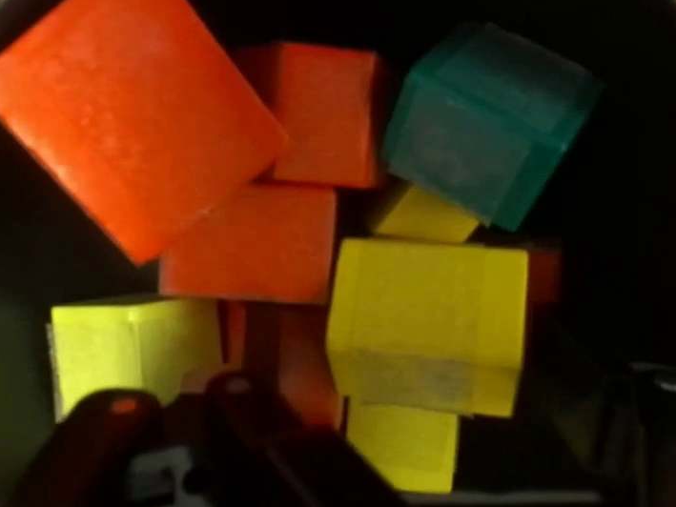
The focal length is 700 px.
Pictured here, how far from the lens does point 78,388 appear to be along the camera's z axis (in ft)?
0.489

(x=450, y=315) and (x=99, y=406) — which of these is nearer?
(x=99, y=406)

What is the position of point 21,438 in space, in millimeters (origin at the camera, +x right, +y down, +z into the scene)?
(-76, 44, 161)

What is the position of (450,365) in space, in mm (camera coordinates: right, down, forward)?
(22, 22, 140)

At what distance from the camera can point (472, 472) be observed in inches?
7.66

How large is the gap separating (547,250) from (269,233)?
0.069 meters

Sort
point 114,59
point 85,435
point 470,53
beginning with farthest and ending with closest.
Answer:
1. point 470,53
2. point 114,59
3. point 85,435

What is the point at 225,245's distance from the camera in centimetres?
14.6

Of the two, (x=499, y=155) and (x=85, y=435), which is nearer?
(x=85, y=435)

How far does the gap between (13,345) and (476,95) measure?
4.68 inches

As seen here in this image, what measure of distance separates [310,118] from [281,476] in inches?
3.08

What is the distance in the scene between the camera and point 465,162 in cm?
14.8

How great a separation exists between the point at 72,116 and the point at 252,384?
0.058 meters

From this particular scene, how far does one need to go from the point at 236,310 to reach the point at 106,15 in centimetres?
6.8

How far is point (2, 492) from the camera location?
0.149m

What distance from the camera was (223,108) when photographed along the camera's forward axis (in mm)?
133

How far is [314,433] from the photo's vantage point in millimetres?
99

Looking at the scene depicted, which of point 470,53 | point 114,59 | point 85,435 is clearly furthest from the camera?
point 470,53

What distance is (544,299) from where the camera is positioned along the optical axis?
0.555 ft

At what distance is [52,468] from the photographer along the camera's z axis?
9.4 cm

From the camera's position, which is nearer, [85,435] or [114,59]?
[85,435]

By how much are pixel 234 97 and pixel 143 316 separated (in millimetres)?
50

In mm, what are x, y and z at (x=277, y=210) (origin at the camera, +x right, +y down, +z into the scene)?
(-13, -9, 146)
